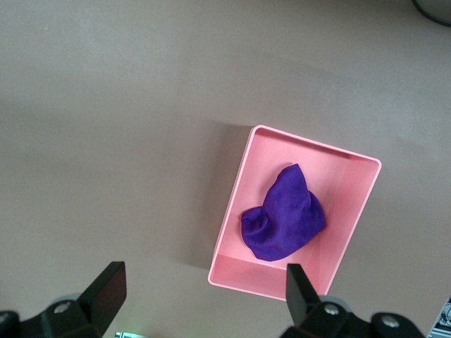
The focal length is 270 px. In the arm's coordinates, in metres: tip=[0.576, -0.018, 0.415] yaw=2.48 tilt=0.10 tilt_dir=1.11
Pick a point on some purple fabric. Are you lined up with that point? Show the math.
Purple fabric: at (279, 227)
Going straight down, the gripper lands at: (216, 156)
Offset right in the picture ≈ 0.133 m
Offset up in the picture ≈ -0.149 m
Picture right, in the arm's axes = (cos(yaw), sin(yaw)) = (cos(2.48), sin(2.48)) = (-0.789, 0.614)
Picture up, in the arm's axes = (-sin(yaw), cos(yaw)) = (-0.614, -0.789)
Move = offset right × picture right + offset up × picture up = 0.133 × (-0.789, 0.614) + (-0.149) × (-0.614, -0.789) = (-0.013, 0.199) m
Goal = tip + move = (0.576, -0.018) + (-0.013, 0.199) = (0.563, 0.181) m
Distance to move = √((-0.013)² + 0.199²) = 0.199 m
Lined up (within 0.02 m)? 0.199 ≥ 0.02, so no
